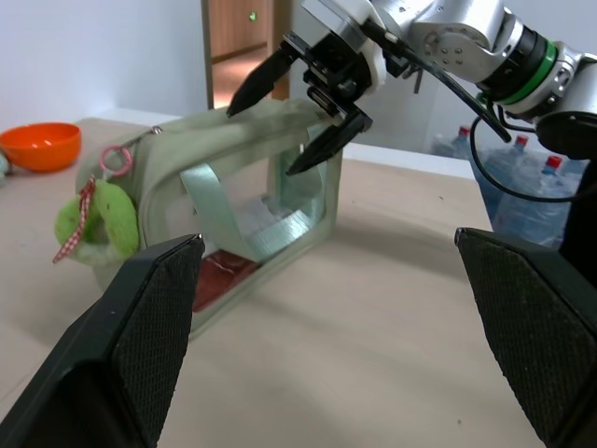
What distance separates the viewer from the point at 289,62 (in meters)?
0.305

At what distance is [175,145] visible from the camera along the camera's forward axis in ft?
0.833

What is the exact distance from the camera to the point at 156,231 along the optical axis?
0.247 metres

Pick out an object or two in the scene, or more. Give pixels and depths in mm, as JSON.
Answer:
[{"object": "green plush keychain", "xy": [94, 223], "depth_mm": 242}]

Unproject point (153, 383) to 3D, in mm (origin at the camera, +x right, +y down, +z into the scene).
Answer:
(-27, 30, 68)

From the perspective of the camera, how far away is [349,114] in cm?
31.1

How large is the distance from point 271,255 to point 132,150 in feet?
0.537

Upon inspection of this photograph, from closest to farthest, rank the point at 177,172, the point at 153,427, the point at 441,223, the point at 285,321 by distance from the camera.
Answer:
1. the point at 153,427
2. the point at 177,172
3. the point at 285,321
4. the point at 441,223

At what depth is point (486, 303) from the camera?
3.50 inches

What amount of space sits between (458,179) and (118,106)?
2.434 feet

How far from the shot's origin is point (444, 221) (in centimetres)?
49.6

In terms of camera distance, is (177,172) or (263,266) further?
(263,266)

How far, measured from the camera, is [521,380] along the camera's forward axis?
2.88 inches

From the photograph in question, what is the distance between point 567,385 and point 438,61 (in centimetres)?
30.8

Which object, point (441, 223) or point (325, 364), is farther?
point (441, 223)

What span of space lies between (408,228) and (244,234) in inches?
9.40

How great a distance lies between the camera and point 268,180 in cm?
40.1

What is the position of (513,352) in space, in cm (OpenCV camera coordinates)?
(4.5, 2.7, 7.7)
